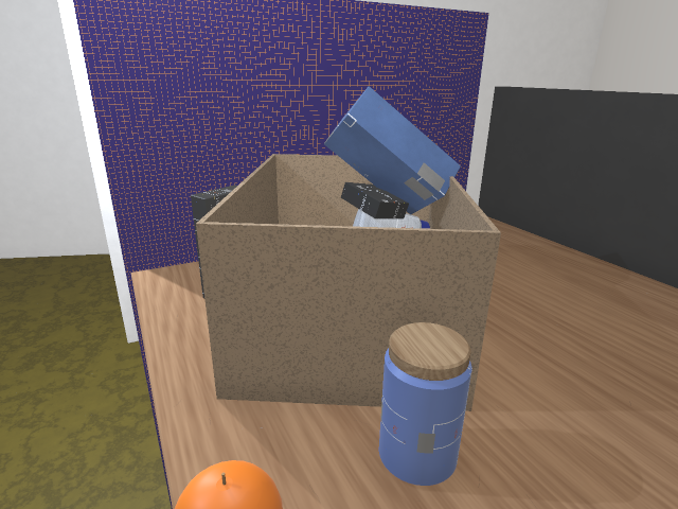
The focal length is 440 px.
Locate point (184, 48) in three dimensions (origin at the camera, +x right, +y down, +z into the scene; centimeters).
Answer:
(-29.1, -38.9, 82.5)

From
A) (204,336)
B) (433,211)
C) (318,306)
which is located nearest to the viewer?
(318,306)

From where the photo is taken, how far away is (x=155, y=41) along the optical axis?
800mm

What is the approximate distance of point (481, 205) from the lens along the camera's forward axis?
1.211 meters

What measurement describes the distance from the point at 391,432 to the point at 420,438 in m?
0.029

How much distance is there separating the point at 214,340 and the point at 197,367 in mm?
112

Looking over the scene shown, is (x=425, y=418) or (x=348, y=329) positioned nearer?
(x=425, y=418)

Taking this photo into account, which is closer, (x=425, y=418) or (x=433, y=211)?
(x=425, y=418)

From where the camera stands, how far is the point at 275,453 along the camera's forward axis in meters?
0.448

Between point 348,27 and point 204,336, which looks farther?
point 348,27

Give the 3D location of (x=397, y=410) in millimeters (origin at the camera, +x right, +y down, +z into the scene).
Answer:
(52, 139, 390)

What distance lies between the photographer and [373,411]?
504 millimetres

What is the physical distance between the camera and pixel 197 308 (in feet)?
2.357

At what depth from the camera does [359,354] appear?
19.11 inches

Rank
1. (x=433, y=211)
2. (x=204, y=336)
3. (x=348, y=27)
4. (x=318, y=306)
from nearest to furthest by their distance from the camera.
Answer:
1. (x=318, y=306)
2. (x=204, y=336)
3. (x=433, y=211)
4. (x=348, y=27)

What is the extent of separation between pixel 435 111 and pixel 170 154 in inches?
26.29

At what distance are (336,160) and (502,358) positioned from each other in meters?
0.436

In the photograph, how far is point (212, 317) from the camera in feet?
1.565

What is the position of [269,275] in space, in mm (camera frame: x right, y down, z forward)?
(-72, 21, 453)

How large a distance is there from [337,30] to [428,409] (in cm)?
84.5

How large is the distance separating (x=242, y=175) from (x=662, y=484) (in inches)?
33.46

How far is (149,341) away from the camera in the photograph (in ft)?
2.059

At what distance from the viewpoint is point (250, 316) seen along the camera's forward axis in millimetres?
474
